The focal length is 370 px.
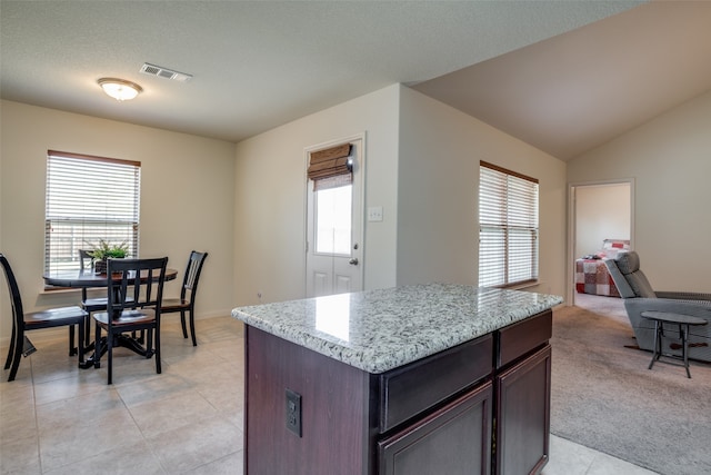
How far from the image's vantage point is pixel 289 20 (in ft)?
7.41

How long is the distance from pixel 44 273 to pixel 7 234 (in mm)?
501

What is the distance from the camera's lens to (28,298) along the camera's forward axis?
3816mm

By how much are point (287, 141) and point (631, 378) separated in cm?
410

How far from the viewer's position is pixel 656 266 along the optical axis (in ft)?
17.2

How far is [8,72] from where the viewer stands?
2979 millimetres

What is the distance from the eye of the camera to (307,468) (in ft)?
3.36

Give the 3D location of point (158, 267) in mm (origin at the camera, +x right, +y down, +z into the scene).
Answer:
(-1588, 241, 2953)

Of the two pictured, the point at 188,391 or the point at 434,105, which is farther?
the point at 434,105

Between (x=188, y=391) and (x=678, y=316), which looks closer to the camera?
(x=188, y=391)

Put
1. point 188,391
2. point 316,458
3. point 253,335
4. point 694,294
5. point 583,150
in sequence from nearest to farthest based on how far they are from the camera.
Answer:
point 316,458 → point 253,335 → point 188,391 → point 694,294 → point 583,150

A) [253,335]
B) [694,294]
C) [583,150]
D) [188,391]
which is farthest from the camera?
[583,150]

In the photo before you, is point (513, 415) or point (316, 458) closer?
point (316, 458)

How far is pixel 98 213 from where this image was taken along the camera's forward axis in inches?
165

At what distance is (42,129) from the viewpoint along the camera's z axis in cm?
384

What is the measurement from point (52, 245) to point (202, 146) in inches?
80.6

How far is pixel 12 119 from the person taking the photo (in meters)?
3.68

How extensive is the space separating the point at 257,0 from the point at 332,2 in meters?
0.43

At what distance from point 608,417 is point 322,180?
3055 millimetres

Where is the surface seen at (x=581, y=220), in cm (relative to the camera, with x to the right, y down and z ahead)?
(541, -40, 878)

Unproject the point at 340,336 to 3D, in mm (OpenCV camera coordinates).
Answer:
(-40, 262, 973)

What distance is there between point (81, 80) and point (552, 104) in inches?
183

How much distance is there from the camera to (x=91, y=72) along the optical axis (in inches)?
117
